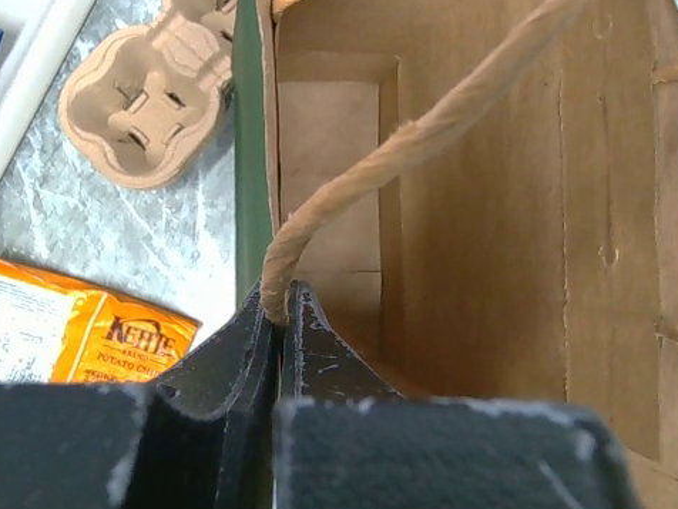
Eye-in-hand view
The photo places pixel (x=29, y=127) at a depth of 43.7cm.
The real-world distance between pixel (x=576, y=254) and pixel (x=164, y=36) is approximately 32.6cm.
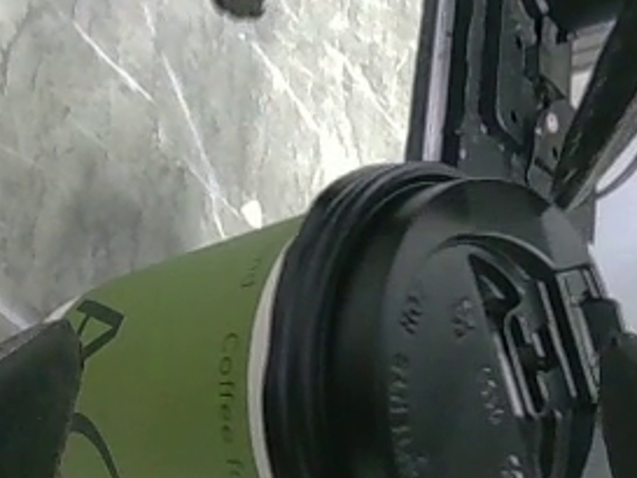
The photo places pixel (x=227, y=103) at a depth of 29.2cm.
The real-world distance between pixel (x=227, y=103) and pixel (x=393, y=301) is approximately 16.1cm.
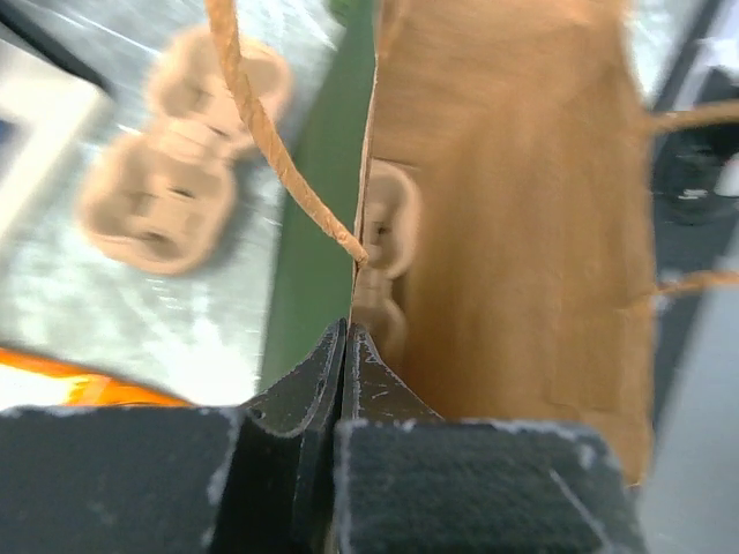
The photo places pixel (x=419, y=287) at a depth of 35.3cm.
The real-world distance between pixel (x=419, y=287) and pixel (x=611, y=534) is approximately 32.5cm.
